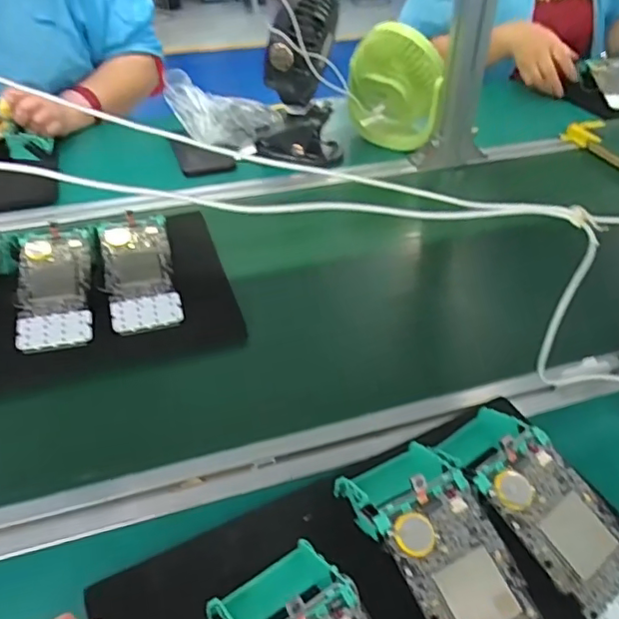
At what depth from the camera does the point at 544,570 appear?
34.4 cm

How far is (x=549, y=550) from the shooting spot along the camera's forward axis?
34.9 cm

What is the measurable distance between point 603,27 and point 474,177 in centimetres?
63.9

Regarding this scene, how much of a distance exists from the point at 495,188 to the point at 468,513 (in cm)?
77.1

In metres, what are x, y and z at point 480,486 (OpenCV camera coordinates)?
(0.111, 0.115, 0.362)

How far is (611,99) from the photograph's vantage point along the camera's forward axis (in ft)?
3.53

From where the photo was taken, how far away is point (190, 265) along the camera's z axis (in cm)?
60.9

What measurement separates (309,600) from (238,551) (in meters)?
0.08

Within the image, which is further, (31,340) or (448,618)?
(31,340)

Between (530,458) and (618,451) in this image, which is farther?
(618,451)

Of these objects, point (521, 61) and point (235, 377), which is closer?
point (235, 377)

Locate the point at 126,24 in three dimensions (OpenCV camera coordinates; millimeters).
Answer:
(-328, -510, 1000)

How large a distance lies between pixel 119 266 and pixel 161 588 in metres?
0.34

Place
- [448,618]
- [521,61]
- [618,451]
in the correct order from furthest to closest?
1. [521,61]
2. [618,451]
3. [448,618]

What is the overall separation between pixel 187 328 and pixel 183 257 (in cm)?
9.6

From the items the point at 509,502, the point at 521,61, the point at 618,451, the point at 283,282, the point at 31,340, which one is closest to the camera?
the point at 509,502

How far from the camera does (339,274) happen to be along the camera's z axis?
719 millimetres

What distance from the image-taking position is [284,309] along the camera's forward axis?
700 millimetres

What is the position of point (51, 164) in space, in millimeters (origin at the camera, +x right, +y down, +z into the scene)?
(-392, -221, 850)

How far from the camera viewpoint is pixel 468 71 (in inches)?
30.30

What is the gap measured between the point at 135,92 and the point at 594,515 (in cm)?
100.3

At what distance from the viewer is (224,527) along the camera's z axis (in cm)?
39.2

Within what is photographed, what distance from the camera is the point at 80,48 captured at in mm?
978
